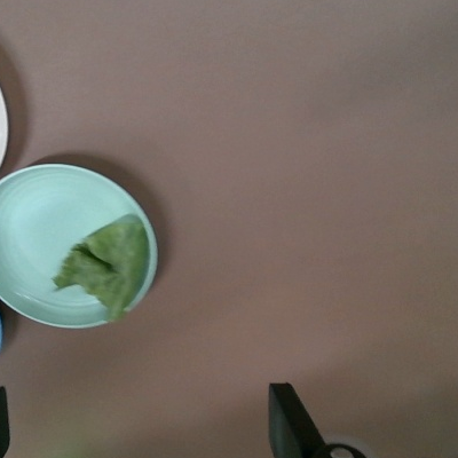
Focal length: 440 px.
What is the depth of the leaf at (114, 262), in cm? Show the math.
True size ≈ 7.9 cm
Edge pixels: (81, 241), (142, 280)
Size in the image = √((142 − 81)² + (280 − 241)²) = 72 px
Depth = focal length × true size / size in the image = 440 × 7.9 / 72 = 48.3 cm
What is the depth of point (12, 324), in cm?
55.0
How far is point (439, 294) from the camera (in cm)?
50.8
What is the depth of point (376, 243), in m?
0.487
